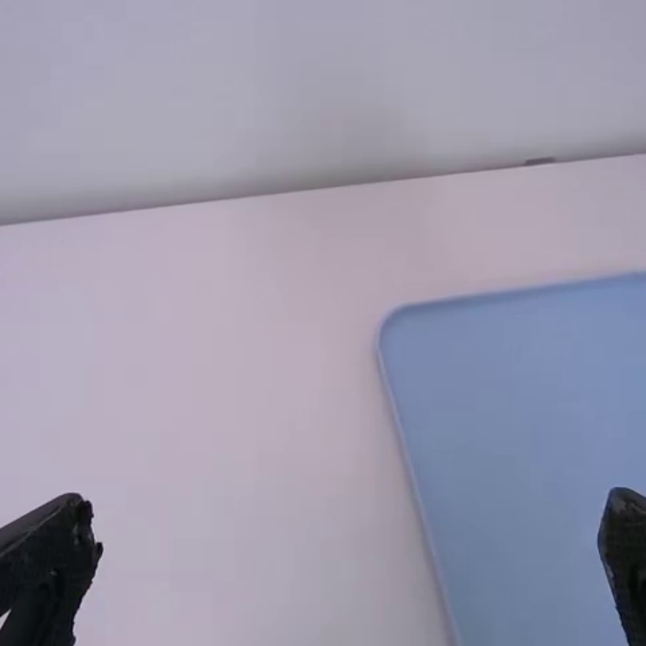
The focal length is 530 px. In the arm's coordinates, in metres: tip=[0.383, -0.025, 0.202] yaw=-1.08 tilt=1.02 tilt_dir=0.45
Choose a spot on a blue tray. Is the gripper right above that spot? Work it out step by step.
Blue tray: pixel (544, 397)
Where the gripper would land: (320, 615)
Error right in the image ≈ 0.158 m
Error up in the image ≈ 0.138 m
Image right, in the arm's axes = (cos(yaw), sin(yaw)) = (cos(-1.08), sin(-1.08)) = (0.471, -0.882)
Image up, in the arm's axes = (-sin(yaw), cos(yaw)) = (0.882, 0.471)
Move = error right × image right + error up × image up = 0.158 × (0.471, -0.882) + 0.138 × (0.882, 0.471) = (0.196, -0.074) m
New position = tip + move = (0.383, -0.025) + (0.196, -0.074) = (0.579, -0.099) m
Length of the move = √(0.196² + (-0.074)²) = 0.210 m
Lined up (within 0.02 m)? 0.210 ≥ 0.02, so no
